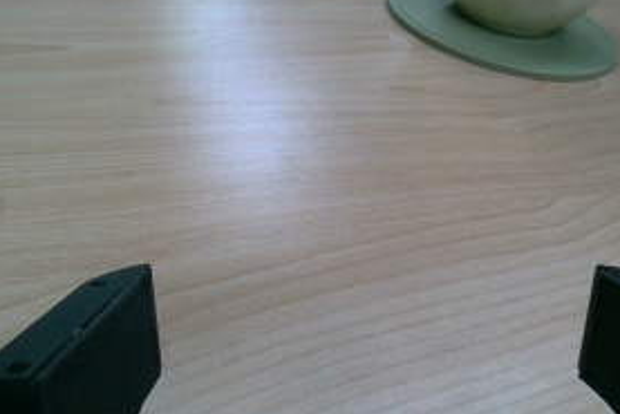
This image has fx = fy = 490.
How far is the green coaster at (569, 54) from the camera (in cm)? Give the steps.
Physical size ≈ 14.6 cm
Opposite edges: (397, 18), (617, 57)
Size in the image = √((617 - 397)² + (57 - 18)²) = 223 px
Depth = focal length · physical size / size in the image = 490 · 14.6 / 223 = 32.1 cm
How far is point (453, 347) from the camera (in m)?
0.148
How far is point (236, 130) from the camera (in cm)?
20.4
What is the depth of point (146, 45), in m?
0.241
